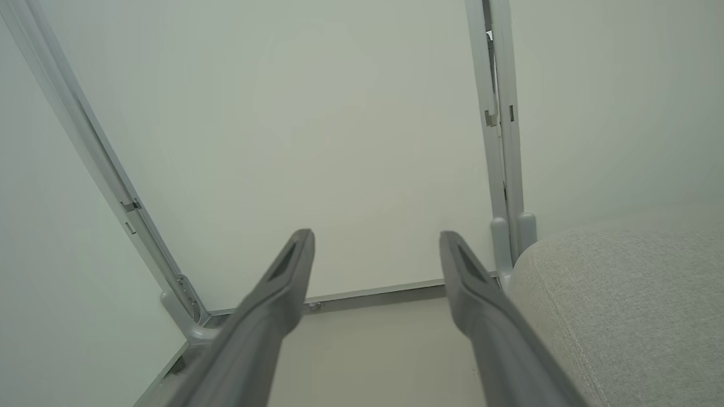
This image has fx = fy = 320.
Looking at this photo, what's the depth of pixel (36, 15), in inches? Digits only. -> 28.3
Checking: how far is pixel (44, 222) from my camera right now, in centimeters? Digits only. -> 64.2
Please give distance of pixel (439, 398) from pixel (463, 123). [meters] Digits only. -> 0.598
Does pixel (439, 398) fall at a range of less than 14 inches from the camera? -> Nope.
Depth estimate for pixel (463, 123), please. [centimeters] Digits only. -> 71.9
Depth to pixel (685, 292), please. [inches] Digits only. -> 11.6
